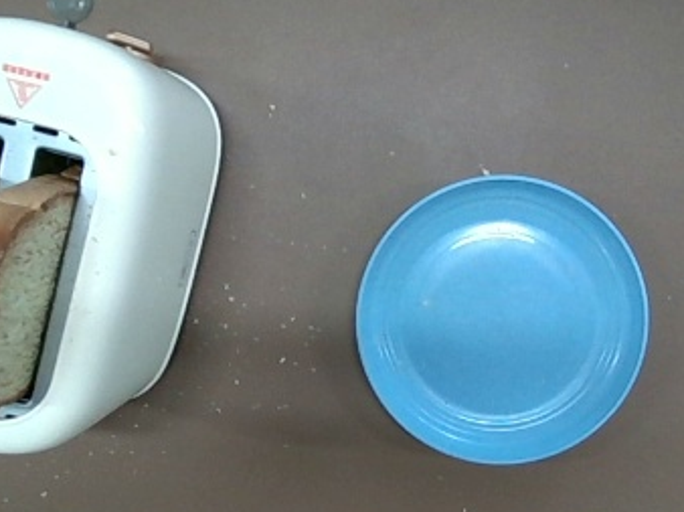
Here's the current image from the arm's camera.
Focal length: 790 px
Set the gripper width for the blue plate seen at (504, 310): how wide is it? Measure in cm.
19.7 cm wide.
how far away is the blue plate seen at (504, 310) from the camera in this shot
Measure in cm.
That's 54.4 cm.
